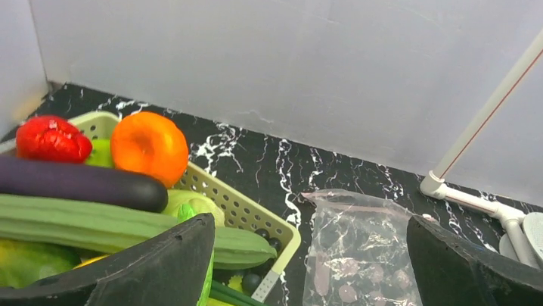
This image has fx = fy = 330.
the food at 150,151 lateral offset from jaws: left: 167 mm
the eggplant at 45,179 ahead of fingertips along the tool axis: 97 mm
the food at 150,151 ahead of fingertips along the tool axis: 157 mm
